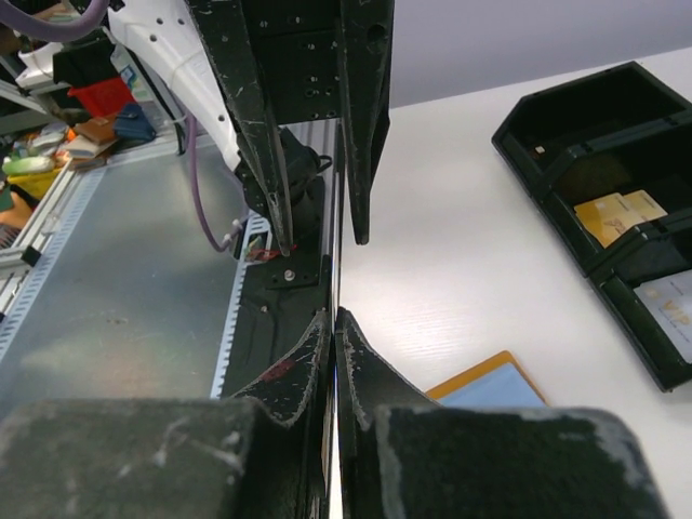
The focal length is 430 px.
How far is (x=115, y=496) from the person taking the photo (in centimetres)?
2.9

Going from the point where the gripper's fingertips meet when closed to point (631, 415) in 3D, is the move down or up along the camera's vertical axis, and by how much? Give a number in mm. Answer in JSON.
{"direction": "down", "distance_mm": 110}

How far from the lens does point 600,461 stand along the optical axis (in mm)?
31

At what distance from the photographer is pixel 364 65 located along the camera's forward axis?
0.157 meters

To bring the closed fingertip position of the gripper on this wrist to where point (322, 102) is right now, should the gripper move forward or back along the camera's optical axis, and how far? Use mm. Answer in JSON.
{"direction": "forward", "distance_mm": 49}

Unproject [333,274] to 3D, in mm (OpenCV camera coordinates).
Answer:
(-16, 14, 540)

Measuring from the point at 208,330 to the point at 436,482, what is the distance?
52.8cm

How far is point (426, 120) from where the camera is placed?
2.219ft

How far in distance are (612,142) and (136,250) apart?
650 millimetres

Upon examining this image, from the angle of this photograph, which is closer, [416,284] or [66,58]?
[416,284]

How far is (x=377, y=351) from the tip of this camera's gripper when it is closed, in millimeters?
316

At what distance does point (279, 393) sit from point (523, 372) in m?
0.373

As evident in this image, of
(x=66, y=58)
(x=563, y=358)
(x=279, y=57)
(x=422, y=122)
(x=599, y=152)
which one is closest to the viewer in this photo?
(x=279, y=57)

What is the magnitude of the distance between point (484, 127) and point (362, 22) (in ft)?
1.753

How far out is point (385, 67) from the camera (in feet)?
0.531

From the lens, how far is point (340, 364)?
0.315 ft

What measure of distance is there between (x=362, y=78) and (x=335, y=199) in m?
0.456

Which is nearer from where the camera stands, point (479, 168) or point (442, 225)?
point (442, 225)

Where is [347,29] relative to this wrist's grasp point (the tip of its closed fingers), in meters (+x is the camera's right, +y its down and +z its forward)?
(0.004, -0.104, 0.002)

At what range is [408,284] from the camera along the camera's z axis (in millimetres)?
495

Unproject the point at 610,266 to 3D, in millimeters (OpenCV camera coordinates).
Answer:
(247, 3, 391)

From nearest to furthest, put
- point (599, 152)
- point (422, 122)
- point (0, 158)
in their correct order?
point (599, 152), point (422, 122), point (0, 158)

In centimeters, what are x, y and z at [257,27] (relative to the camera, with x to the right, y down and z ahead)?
(-3.3, -8.9, 16.0)

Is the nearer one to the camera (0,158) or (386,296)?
(386,296)

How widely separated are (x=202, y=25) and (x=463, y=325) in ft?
1.234

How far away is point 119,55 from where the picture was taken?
75.3 centimetres

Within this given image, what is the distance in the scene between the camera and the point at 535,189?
487 mm
